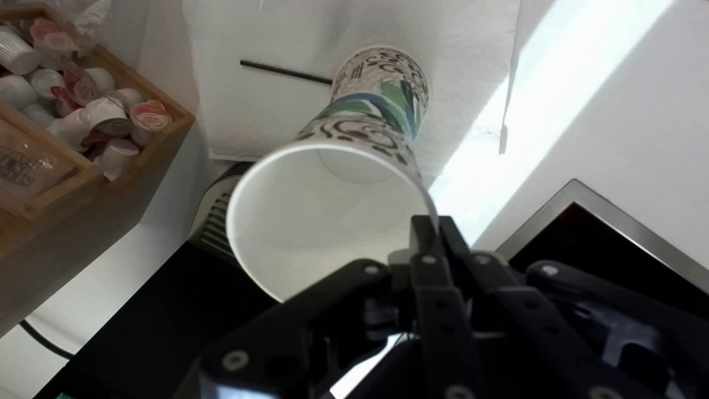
- point [103, 218] / the thin dark stick seen at [285, 72] distance: 8.1in
- sensor-to-thin dark stick seen at [285, 72] distance: 14.5in
- point [283, 78] depth (from camera): 14.6in
